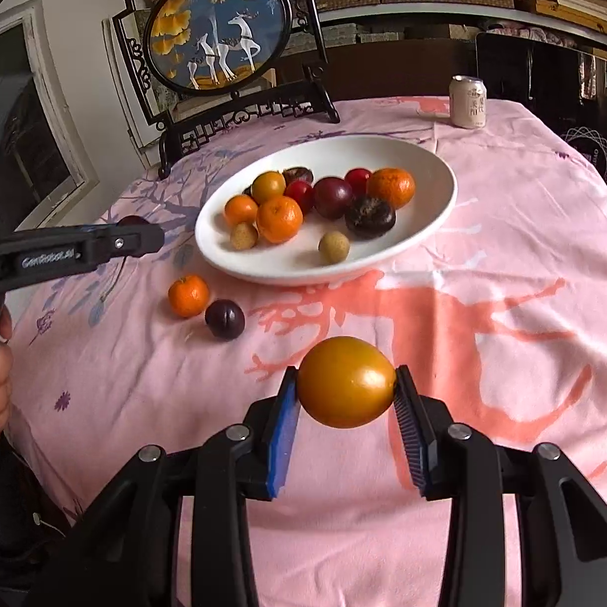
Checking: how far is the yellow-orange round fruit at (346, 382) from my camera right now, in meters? Roughly 0.102 meters.
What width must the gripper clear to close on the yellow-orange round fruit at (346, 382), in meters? Looks like 0.036 meters.
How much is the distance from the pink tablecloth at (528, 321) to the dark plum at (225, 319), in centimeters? It's about 20.5 centimeters.
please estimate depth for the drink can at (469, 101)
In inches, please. Roughly 15.6 inches from the viewpoint.
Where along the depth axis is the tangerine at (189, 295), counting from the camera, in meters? Looks like 0.219 meters.
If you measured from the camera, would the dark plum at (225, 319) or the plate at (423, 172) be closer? The closer one is the dark plum.
